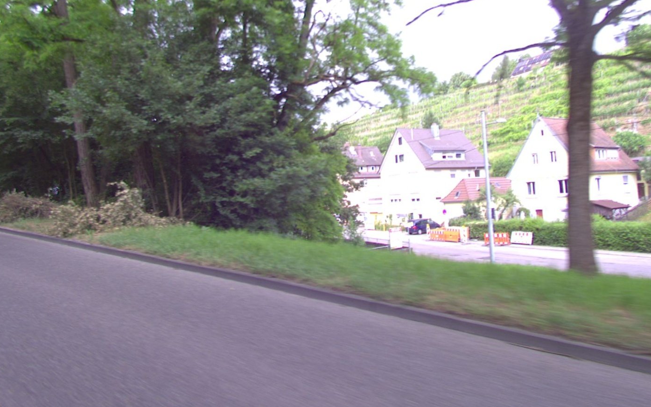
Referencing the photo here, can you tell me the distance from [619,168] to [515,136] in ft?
120

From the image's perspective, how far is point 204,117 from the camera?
12.7 meters

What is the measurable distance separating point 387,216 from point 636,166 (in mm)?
31161

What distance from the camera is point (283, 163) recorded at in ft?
47.5

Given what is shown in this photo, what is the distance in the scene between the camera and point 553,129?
138ft

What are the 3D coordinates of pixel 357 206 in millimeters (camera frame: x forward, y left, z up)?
(34557, -2385, -221)

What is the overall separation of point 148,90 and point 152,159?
8.53 feet

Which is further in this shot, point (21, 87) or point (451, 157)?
point (451, 157)

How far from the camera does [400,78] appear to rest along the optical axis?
1877 cm

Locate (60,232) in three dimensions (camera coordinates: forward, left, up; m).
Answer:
(11.76, 6.45, -0.67)

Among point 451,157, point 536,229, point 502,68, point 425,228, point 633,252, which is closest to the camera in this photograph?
point 502,68

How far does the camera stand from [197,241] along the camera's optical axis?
361 inches

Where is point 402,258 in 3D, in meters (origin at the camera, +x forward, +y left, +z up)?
(34.12, -5.65, -3.90)

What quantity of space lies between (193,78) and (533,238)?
31955 millimetres

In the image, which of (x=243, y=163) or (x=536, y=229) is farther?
(x=536, y=229)

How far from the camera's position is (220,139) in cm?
1500

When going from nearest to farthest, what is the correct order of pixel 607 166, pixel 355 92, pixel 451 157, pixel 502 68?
pixel 502 68, pixel 355 92, pixel 607 166, pixel 451 157

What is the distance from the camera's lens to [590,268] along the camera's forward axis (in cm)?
2587

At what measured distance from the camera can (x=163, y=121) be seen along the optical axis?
14.2 meters

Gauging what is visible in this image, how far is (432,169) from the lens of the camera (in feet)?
192

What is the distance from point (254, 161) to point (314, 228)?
4306 millimetres

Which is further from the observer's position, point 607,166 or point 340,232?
point 607,166

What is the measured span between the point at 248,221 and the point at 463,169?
50415 millimetres
